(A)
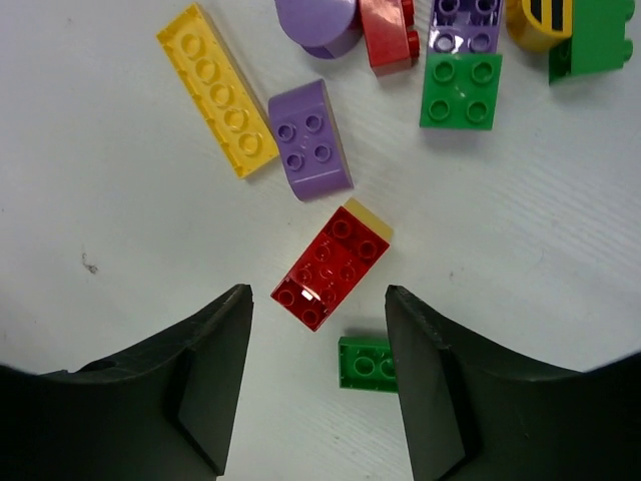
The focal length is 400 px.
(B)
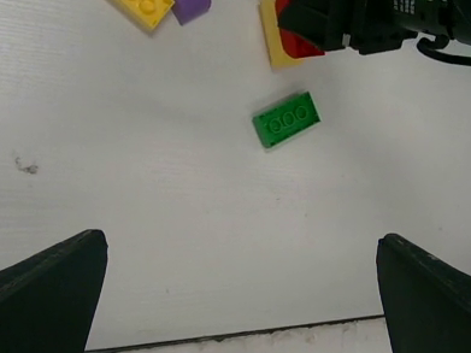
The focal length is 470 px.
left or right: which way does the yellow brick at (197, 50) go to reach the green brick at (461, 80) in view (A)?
right

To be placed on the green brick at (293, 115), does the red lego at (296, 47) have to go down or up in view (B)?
down

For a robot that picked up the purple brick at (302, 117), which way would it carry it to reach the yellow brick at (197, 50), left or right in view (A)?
left

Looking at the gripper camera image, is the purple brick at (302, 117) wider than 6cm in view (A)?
no

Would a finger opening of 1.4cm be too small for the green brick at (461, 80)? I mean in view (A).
yes

